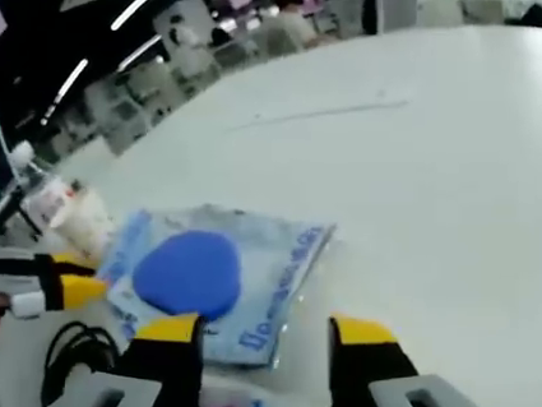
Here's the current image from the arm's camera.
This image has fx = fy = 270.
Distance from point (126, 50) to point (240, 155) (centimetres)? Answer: 497.6
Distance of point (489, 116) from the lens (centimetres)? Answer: 20.3
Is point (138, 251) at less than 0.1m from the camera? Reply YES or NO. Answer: NO.
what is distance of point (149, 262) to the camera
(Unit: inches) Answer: 8.5
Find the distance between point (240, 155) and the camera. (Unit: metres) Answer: 0.347
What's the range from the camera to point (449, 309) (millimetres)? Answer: 109
